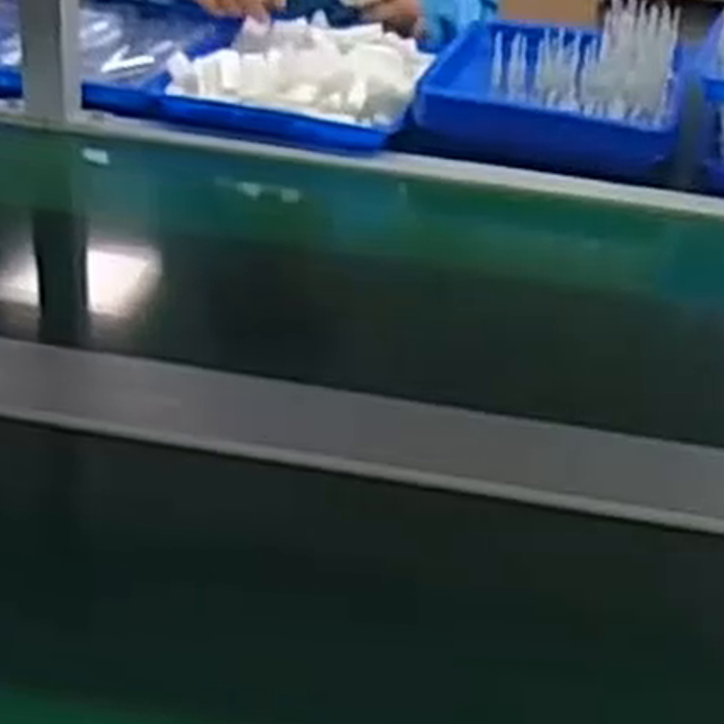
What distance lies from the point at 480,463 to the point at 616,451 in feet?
0.353

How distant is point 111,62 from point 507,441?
57.8 centimetres

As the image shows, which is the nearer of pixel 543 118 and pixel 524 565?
pixel 524 565

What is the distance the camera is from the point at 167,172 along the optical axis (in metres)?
1.377

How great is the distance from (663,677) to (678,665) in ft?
0.049

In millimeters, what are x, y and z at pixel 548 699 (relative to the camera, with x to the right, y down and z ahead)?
(144, 260, 1024)

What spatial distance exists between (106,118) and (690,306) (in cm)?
58.2

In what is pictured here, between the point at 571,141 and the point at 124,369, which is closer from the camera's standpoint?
the point at 124,369

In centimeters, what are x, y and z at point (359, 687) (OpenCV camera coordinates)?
(-0.1, 25.1, 103.2)

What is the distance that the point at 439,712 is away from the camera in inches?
40.98

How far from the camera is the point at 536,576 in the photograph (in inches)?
41.10

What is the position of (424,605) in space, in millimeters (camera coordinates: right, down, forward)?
(49, 192, 1048)

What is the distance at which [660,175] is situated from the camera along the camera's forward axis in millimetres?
1230

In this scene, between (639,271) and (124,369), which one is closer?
(124,369)

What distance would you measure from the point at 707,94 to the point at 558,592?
46.1 centimetres

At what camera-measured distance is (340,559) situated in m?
1.037

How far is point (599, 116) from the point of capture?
3.909 feet

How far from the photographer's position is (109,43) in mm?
1308

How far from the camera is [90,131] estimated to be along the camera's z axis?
1.221 m

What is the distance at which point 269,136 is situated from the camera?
4.039 ft

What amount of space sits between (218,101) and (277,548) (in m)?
0.439
